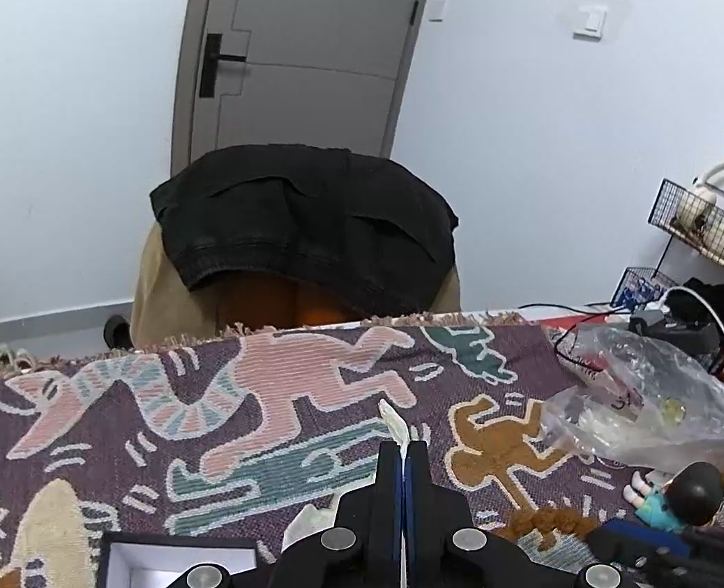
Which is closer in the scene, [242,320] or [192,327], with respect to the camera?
[192,327]

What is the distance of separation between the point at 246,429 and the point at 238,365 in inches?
2.83

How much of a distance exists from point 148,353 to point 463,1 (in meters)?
1.502

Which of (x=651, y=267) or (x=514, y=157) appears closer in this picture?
(x=651, y=267)

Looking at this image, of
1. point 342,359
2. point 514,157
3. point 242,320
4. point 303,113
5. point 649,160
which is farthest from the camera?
point 303,113

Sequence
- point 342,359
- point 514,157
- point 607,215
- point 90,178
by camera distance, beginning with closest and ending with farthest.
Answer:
point 342,359, point 607,215, point 514,157, point 90,178

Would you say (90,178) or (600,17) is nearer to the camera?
(600,17)

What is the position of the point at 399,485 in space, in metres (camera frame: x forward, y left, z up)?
(0.098, -0.009, -0.047)

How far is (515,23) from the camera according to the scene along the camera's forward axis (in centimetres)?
106.4

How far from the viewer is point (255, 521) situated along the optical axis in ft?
0.959

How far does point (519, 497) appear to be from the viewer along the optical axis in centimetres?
34.4

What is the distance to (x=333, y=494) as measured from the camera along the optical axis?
1.071ft

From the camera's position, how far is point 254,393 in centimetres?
41.1

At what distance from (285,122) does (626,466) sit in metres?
1.537

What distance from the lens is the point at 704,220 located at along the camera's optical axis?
0.589m

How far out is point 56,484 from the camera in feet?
0.893

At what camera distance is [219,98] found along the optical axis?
1.365 meters

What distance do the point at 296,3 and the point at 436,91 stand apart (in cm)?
61.7

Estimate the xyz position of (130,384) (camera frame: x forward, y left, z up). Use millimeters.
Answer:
(377, 232, -83)

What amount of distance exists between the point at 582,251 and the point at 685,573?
978 millimetres

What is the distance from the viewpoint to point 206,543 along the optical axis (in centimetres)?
22.1

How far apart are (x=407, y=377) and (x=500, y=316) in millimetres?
227

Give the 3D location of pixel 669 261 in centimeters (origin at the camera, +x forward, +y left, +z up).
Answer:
(74.9, -65.4, 9.0)
